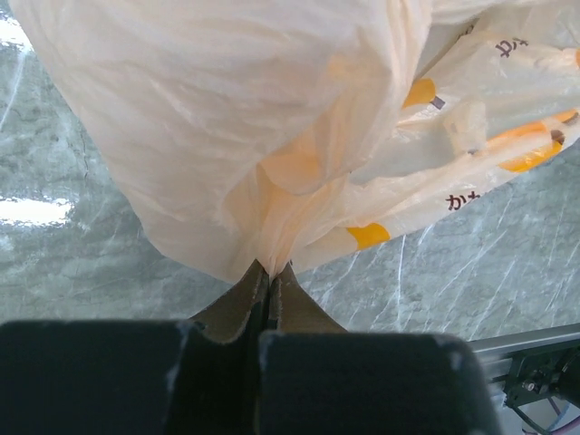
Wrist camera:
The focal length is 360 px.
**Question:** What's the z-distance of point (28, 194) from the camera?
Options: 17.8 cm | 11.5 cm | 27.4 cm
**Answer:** 17.8 cm

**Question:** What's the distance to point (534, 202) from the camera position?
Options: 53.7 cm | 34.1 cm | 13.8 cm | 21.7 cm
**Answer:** 34.1 cm

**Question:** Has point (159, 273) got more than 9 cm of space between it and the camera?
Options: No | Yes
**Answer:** Yes

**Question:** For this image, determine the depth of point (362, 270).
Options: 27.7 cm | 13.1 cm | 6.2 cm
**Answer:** 27.7 cm

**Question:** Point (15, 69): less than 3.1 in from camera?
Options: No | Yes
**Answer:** No

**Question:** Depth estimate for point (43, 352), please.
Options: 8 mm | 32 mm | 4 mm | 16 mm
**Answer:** 32 mm

